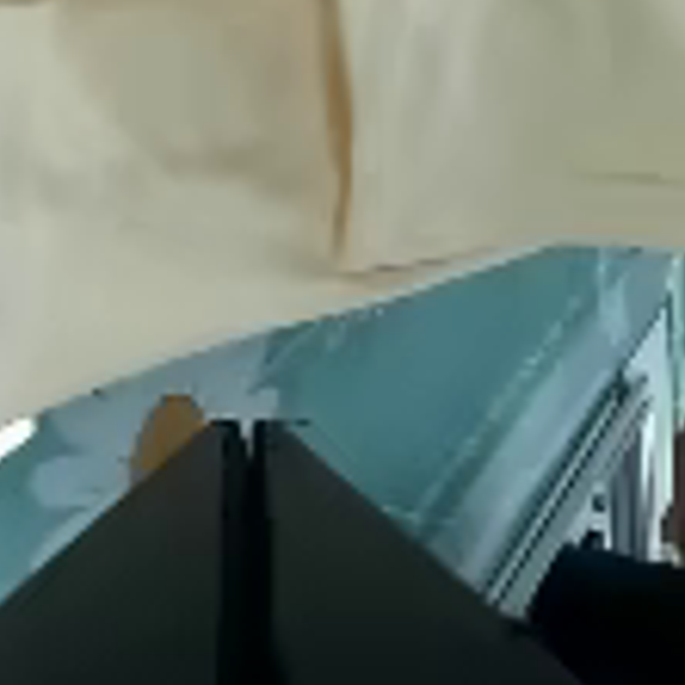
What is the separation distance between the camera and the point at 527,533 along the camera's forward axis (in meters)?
0.657

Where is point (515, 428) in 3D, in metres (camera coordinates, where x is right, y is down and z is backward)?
(0.074, 0.037, -0.649)

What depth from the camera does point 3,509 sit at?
0.342 metres

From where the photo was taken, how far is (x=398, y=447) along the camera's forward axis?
0.538 meters

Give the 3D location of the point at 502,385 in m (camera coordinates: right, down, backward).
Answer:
(0.067, 0.018, -0.632)

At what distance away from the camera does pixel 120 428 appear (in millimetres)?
377

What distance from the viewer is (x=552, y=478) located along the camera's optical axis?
683 mm

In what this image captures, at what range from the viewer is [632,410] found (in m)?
0.786

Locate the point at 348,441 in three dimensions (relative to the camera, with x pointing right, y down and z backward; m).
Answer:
(0.002, 0.033, -0.501)

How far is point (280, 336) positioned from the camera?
1.487 feet

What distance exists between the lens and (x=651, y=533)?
817 mm

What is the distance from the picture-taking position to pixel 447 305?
22.34 inches
